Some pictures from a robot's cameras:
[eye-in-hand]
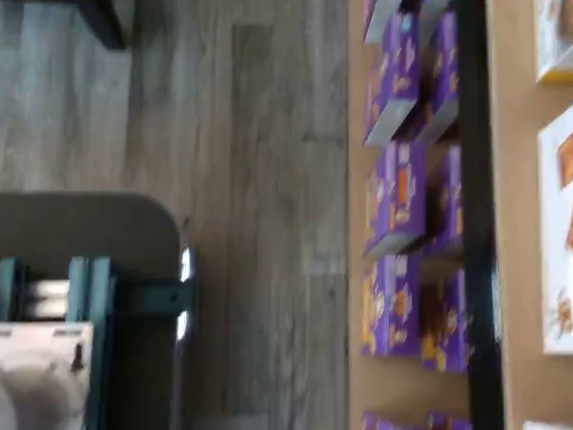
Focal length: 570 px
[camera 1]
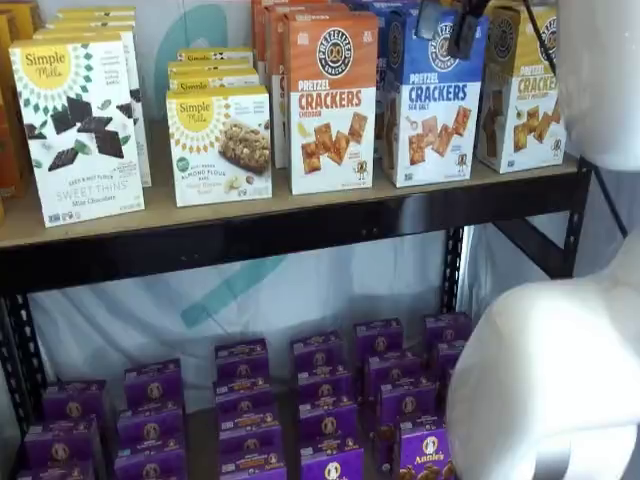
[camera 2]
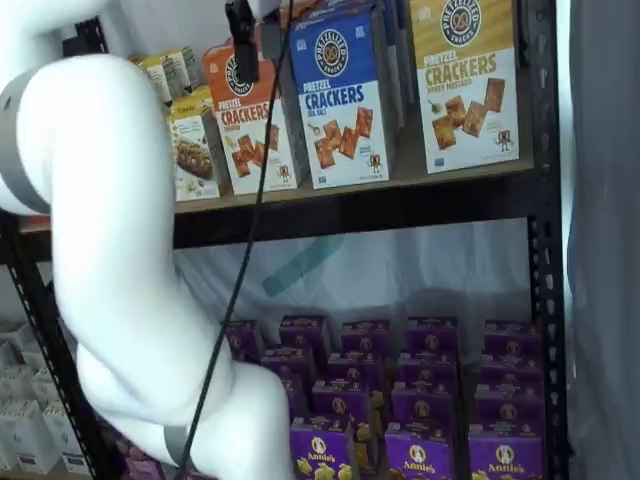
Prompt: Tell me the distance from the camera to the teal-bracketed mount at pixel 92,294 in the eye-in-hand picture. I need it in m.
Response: That's 0.667 m.

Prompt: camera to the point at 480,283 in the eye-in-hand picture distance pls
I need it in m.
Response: Roughly 0.396 m from the viewpoint.

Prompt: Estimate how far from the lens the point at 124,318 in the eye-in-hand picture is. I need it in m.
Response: I'd estimate 0.724 m.

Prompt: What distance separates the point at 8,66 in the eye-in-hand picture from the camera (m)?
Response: 1.162 m from the camera.

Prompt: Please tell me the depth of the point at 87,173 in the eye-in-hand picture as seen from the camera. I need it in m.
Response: It's about 1.111 m away.

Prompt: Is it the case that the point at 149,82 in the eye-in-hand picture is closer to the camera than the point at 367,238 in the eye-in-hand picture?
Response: No.

